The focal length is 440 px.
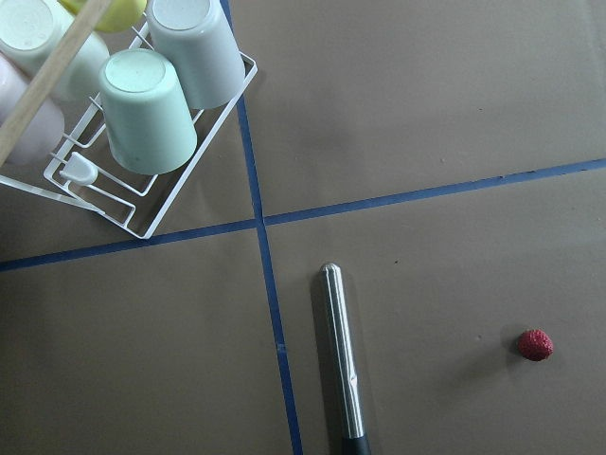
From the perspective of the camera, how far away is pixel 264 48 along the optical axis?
488 mm

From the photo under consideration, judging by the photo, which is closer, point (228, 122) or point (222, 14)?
point (222, 14)

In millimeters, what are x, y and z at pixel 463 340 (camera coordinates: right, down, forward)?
(166, 115, 456)

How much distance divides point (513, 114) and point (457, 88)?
0.218ft

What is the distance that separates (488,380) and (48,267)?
1.557ft

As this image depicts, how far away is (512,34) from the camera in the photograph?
1.596ft

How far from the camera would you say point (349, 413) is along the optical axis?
0.432 meters

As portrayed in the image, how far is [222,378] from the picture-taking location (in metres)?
0.455

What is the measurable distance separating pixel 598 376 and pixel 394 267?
23.7cm

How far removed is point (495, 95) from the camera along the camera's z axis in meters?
0.480

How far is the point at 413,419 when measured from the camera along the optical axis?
44.9 cm

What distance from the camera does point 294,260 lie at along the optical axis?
466 mm

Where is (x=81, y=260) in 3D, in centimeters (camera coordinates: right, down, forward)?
(-23.6, 3.2, 46.8)

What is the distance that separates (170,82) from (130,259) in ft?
0.700

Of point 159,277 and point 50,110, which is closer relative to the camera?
point 50,110

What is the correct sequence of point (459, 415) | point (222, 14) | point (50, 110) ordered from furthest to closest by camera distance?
1. point (459, 415)
2. point (50, 110)
3. point (222, 14)

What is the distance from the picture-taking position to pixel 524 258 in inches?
18.24

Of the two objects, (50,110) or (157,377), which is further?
(157,377)

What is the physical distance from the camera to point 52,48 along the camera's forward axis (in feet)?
1.126

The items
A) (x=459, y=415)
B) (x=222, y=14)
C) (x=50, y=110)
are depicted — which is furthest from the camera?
(x=459, y=415)

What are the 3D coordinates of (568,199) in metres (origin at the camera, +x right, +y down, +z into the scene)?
(0.283, -0.033, 0.469)

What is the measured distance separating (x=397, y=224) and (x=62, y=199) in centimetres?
32.9

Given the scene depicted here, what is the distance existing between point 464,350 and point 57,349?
0.423m
